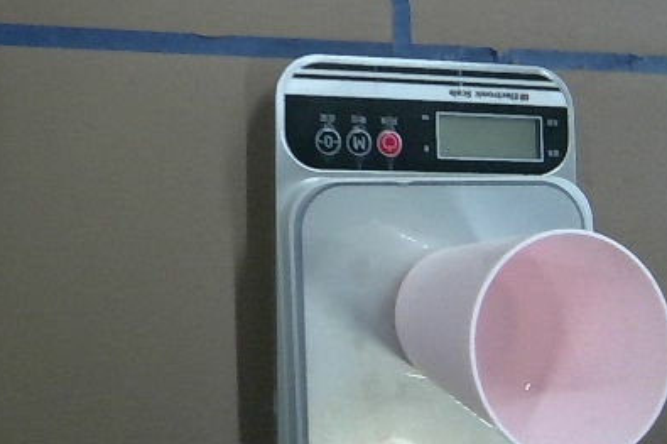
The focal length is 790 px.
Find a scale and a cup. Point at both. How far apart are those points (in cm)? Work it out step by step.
Scale: pixel (407, 157), depth ≈ 35.9 cm
Cup: pixel (542, 330), depth ≈ 31.2 cm
Difference in the image plane ≈ 7.9 cm
Depth difference = 35.9 − 31.2 = 4.7 cm
Straight-line distance = √(difference in the image plane² + depth difference²) = √(7.9² + 4.7²) = 9.2 cm
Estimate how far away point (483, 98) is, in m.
0.370
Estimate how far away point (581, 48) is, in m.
0.405
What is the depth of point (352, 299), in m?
0.332
